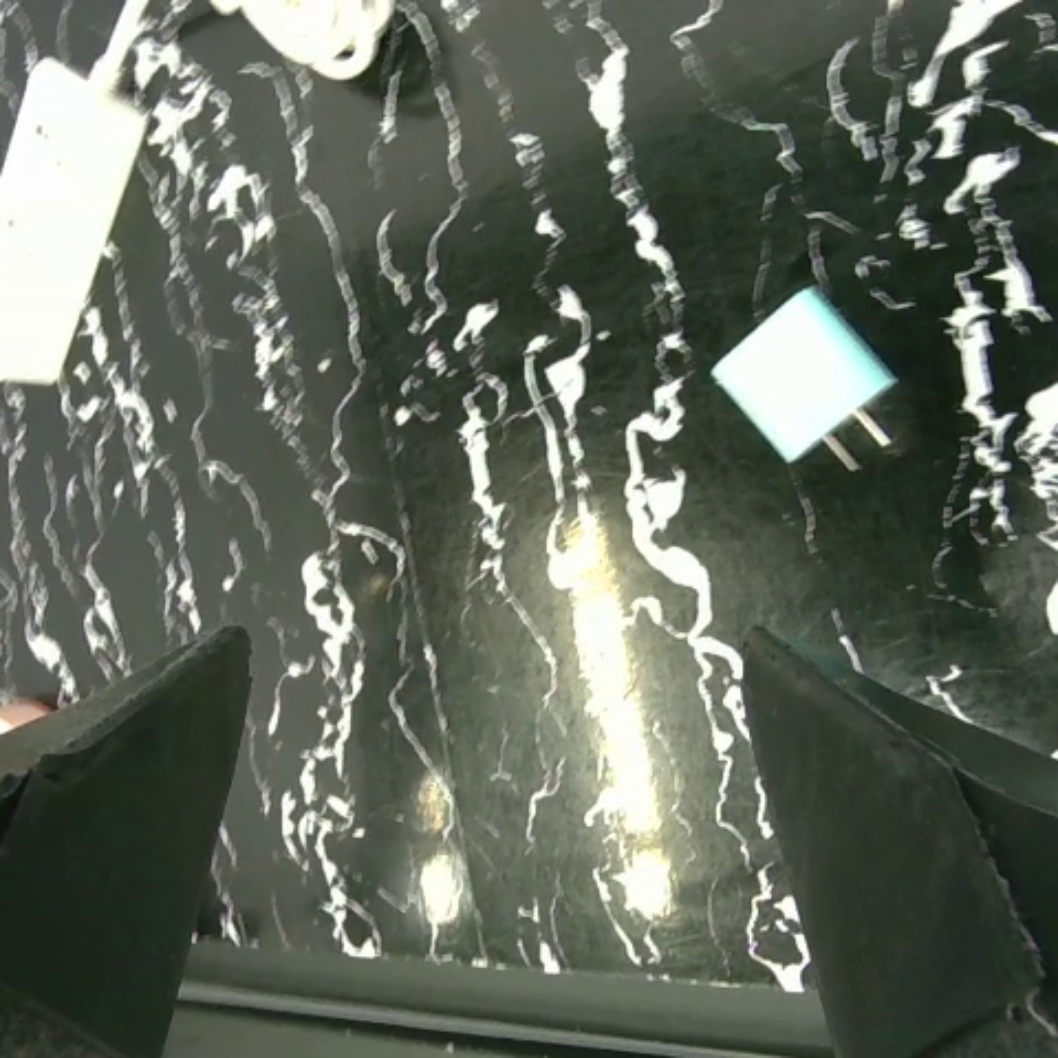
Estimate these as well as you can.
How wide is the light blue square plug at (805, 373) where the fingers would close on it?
4.2 cm

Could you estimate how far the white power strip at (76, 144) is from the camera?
41.7 cm

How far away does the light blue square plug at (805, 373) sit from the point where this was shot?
28.4 cm

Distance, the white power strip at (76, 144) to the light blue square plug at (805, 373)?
36.2 cm

